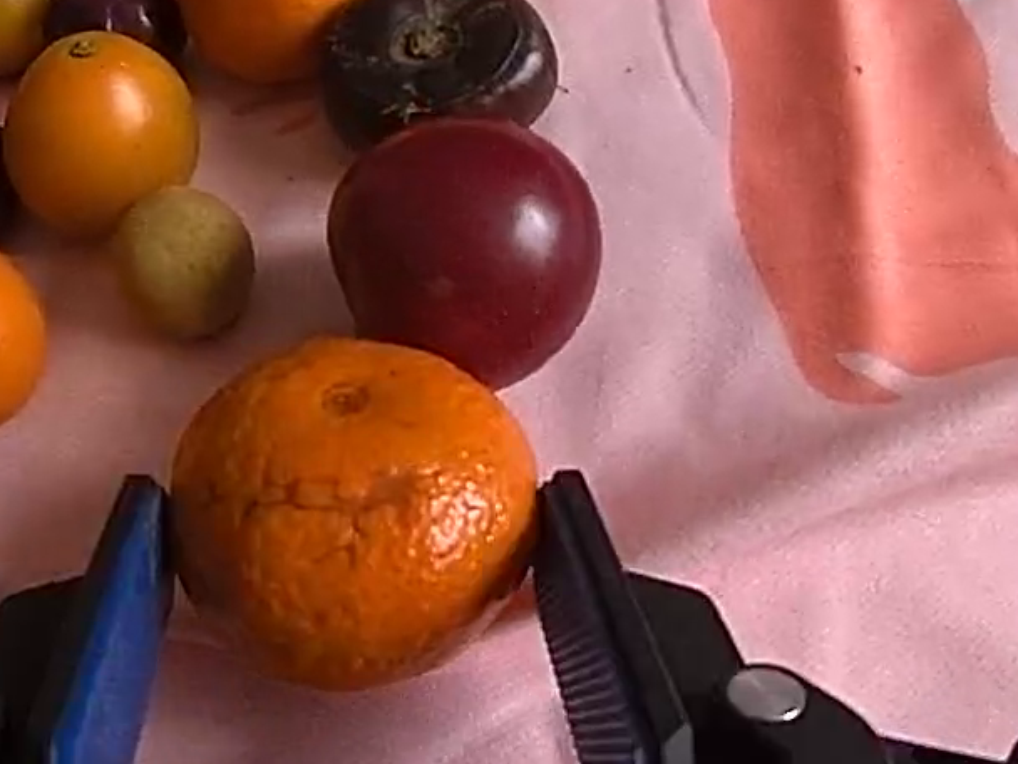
Question: Looking at this image, is the mandarin too wide for a gripper whose fingers open to 6 cm?
Answer: No

Question: Going by the picture alone, is the mandarin up or down from the dark red plum? One word.
Answer: down

Question: Camera stays still; the mandarin moves. Right or left to be horizontally centred?
Answer: right

